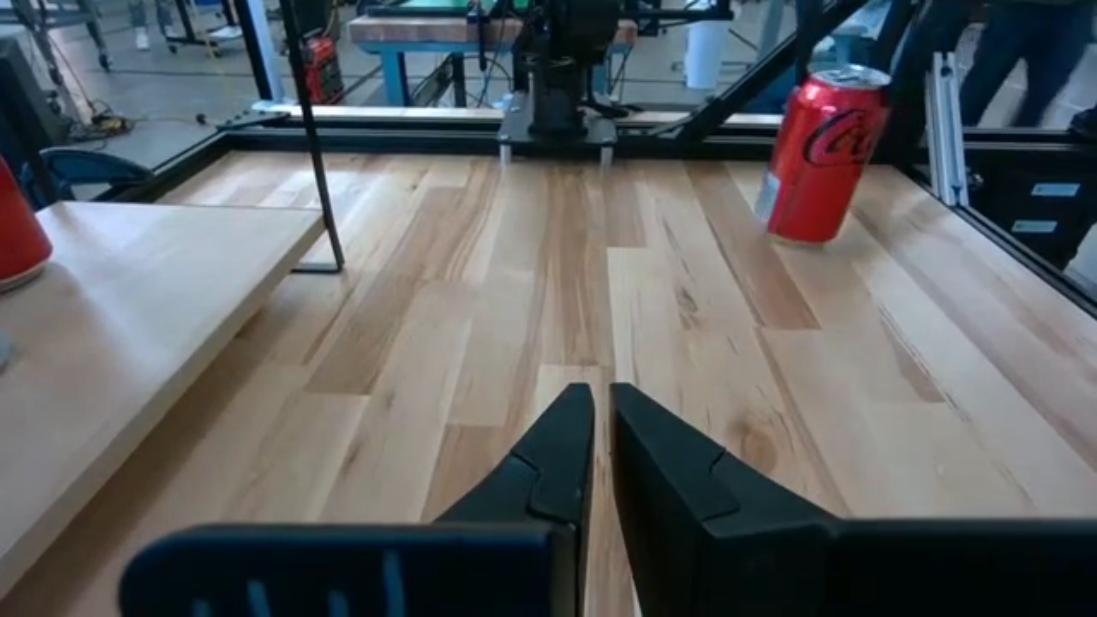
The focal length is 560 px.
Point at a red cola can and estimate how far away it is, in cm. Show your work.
Location: (835, 117)
Endpoints: (794, 240), (852, 66)
Span in pixels = √((852 − 794)² + (240 − 66)²) = 183 px
Real span ≈ 12.9 cm
Depth = focal length × real span / span in pixels = 560 × 12.9 / 183 = 39.5 cm
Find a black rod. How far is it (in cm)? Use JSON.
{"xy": [333, 230], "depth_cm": 39.0}
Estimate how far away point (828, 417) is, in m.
0.286
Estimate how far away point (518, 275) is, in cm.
40.0
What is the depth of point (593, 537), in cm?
22.8
